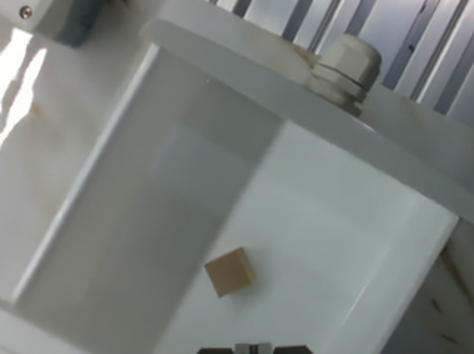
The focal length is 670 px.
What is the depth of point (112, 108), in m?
0.485
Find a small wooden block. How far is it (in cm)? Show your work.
Location: (229, 272)
Edges: (212, 281), (248, 263)
Size in pixels = √((248 - 212)² + (281 - 263)²) = 40 px
Real size ≈ 2.2 cm
Depth = focal length · real size / size in pixels = 670 · 2.2 / 40 = 36.9 cm
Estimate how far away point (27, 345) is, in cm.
28.8
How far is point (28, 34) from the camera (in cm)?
48.9
